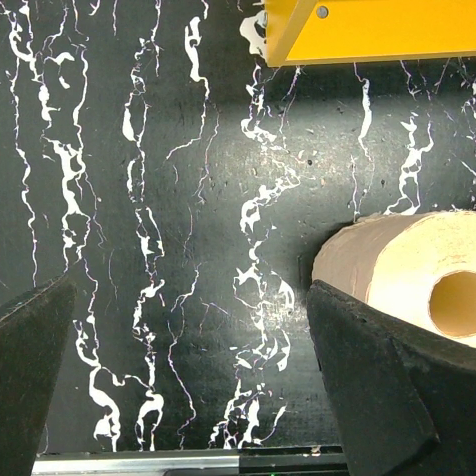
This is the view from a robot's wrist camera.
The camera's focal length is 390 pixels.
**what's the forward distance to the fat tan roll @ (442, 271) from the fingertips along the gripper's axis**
4.9 cm

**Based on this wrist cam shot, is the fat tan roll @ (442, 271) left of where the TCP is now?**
no

